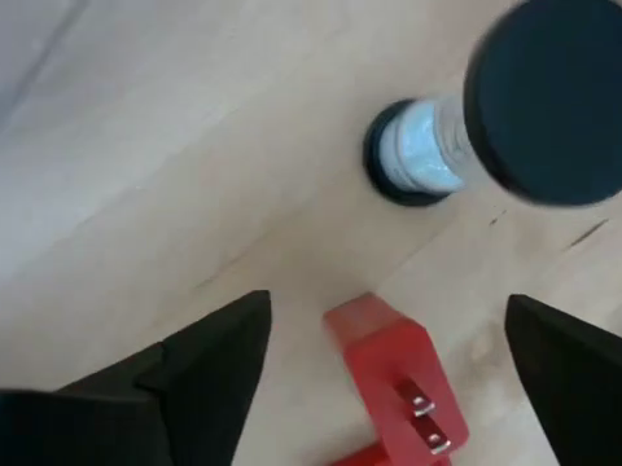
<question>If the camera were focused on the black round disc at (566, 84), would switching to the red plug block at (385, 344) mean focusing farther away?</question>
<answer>Yes</answer>
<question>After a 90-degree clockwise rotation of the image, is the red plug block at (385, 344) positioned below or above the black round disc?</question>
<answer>Above</answer>
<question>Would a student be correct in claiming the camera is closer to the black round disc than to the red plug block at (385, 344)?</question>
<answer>Yes</answer>
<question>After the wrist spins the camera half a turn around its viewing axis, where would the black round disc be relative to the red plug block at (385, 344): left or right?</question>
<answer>Left</answer>
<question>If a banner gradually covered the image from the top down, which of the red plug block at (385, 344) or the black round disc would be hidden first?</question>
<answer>The black round disc</answer>
